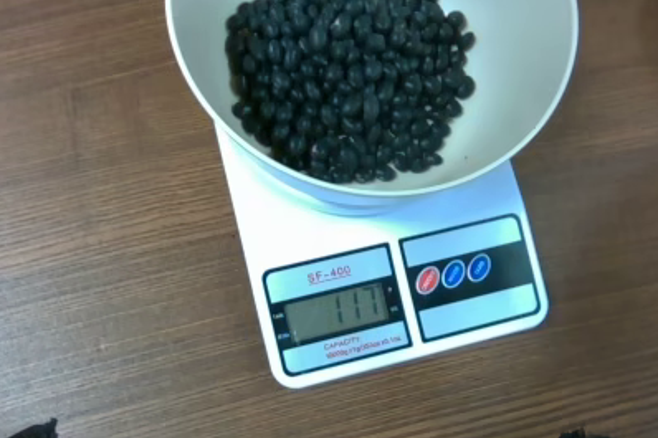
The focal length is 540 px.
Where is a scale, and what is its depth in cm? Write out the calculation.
Location: (399, 285)
Edges: (247, 261), (521, 199)
Size in the image = sqrt((521 - 247)**2 + (261 - 199)**2) = 281 px
True size ~ 15.0 cm
Distance = focal length * true size / size in the image = 540 * 15.0 / 281 = 28.8 cm
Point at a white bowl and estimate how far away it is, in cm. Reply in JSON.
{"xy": [516, 4], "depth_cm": 25.2}
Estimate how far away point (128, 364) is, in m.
0.28
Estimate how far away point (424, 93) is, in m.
0.27
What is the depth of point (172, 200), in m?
0.30
